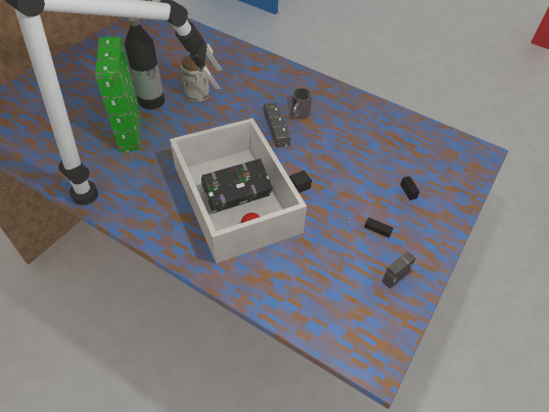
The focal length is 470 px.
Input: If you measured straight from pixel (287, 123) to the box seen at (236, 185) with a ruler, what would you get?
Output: 0.40 metres.
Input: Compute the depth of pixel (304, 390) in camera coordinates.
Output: 1.87 metres.
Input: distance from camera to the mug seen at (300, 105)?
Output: 1.60 metres.
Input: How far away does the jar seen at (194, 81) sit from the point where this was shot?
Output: 1.61 metres.
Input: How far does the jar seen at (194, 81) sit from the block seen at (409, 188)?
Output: 0.80 metres.
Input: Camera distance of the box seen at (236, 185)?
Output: 1.35 metres.
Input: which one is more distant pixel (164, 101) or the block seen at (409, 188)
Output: Pixel (164, 101).
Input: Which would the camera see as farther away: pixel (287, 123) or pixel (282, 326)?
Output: Pixel (287, 123).
